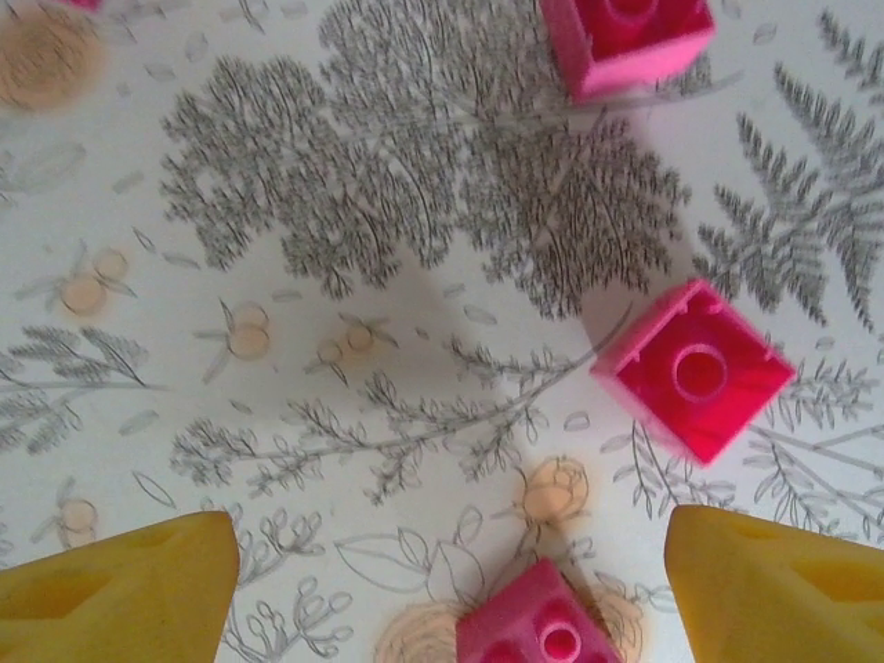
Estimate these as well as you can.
Would the pink brick at 695,373 be close enough for the gripper fingertips to reach if they can move at most 100 millimeters in a straight line? Return a boolean.
true

Measured from the pink lego at 612,44, is the pink brick at 695,373 up or down in the camera frame?
down

To line up with the pink lego at 612,44, does the gripper go right or left?
right

Suppose the gripper extends 190 millimeters forward. Do the fingertips end up short of the point level with the pink lego at 612,44? Return a boolean.
false

